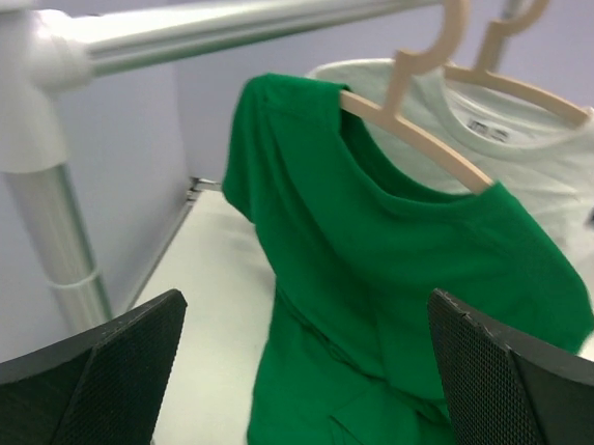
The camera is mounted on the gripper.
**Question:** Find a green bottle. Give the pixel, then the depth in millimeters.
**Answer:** This photo doesn't show any green bottle.

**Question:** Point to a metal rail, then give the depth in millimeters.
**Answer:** (246, 25), 184 mm

